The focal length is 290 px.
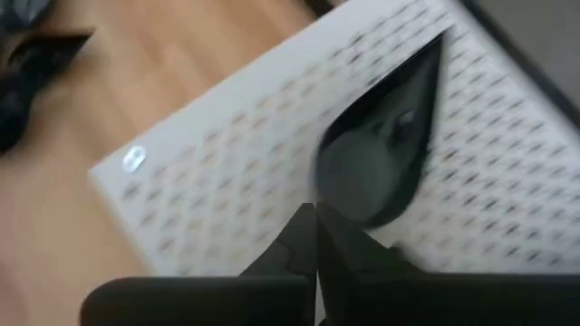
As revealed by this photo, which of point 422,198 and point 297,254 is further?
point 422,198

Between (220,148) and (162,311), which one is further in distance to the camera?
(220,148)

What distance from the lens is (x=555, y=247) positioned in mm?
147

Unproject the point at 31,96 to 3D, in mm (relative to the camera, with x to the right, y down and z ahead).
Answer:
(-248, -67, 283)

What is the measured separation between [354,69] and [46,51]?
31.0 centimetres

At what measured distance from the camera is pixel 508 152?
0.503ft

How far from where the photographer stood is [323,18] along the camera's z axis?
0.163 metres

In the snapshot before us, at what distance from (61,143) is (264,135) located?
250 mm

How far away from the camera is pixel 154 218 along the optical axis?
0.143m

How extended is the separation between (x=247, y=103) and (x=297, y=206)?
59 millimetres

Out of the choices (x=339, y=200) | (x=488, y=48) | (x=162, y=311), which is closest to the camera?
(x=162, y=311)

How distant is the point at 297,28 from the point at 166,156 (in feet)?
0.758

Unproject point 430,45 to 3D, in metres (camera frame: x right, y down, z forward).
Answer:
(0.079, -0.066, 0.161)

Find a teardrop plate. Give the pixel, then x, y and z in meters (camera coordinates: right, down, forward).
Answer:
[381,148], at (0.046, -0.008, 0.146)

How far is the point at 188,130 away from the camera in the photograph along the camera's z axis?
0.495ft

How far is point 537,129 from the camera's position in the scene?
6.11 inches

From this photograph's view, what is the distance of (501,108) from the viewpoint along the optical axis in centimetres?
15.7

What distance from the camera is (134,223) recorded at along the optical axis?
142 mm
